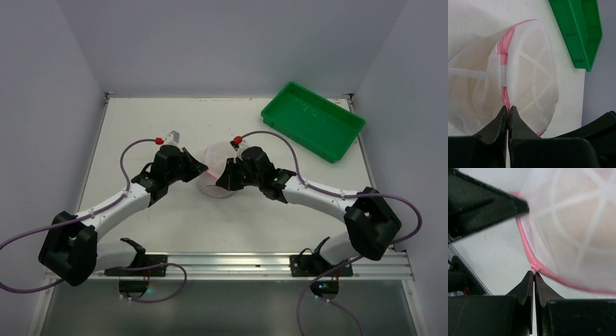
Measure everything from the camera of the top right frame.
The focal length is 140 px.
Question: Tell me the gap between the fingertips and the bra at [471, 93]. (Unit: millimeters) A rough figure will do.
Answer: 60

